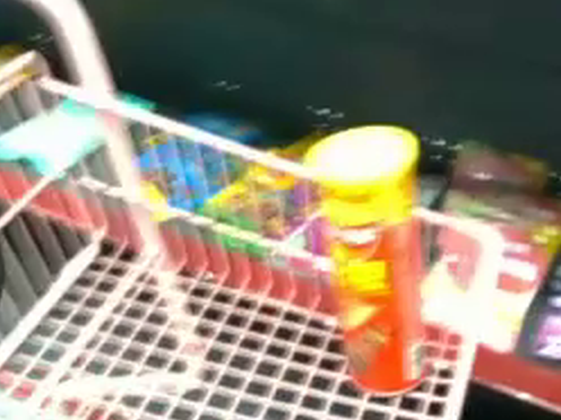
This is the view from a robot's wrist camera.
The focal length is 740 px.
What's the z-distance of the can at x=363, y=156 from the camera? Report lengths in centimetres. 48.5 centimetres
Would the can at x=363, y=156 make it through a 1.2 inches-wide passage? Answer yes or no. no
